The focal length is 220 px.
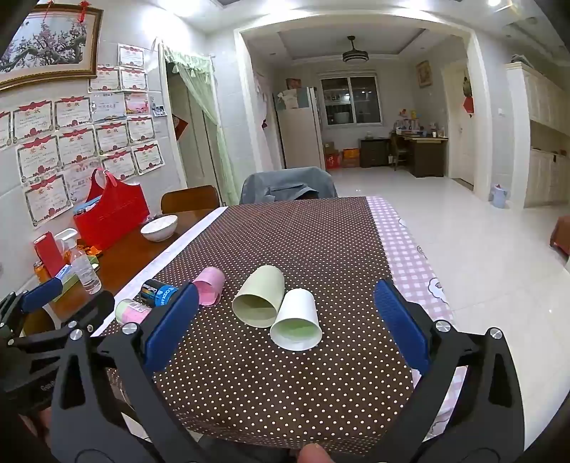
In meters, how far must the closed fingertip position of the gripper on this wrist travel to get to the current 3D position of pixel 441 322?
0.089

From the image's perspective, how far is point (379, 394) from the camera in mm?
195

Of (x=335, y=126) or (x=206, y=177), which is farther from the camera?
(x=335, y=126)

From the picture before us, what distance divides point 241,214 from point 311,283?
52.4cm

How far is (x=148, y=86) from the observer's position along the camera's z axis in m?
1.195

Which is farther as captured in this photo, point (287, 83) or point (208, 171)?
point (287, 83)

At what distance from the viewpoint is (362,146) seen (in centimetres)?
442.0

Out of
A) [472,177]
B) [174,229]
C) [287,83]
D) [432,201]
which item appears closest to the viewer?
[174,229]

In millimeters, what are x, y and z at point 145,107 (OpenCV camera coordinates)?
(-1021, -828, 1210)

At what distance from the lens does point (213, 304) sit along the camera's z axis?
1.341ft

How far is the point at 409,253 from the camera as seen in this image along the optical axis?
0.461m

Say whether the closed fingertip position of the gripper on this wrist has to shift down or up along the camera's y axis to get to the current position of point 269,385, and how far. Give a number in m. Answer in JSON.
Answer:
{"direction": "down", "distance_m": 0.191}

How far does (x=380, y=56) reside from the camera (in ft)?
11.309

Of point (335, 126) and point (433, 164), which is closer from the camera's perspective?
point (433, 164)

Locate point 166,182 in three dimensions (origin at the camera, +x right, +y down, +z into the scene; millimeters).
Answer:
(-921, -294, 1516)

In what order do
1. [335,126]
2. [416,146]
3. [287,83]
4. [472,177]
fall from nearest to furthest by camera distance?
[472,177] → [416,146] → [287,83] → [335,126]

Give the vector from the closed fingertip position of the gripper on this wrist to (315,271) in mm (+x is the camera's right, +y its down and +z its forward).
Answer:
(65, 75, 344)

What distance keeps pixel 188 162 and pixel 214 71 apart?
3.901 feet

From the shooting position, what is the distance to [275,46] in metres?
2.817

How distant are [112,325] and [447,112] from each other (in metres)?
4.451

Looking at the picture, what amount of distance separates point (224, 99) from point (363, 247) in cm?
244.9

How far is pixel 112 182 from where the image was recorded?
2.651ft

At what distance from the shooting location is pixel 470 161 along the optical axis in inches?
101.24

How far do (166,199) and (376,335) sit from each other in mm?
1333

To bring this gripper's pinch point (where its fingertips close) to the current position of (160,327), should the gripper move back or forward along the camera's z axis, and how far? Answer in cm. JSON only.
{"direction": "back", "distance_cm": 6.0}

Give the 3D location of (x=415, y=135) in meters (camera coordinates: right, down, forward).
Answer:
(2.500, -1.626, 3.477)

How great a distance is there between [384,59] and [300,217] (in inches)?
194.88
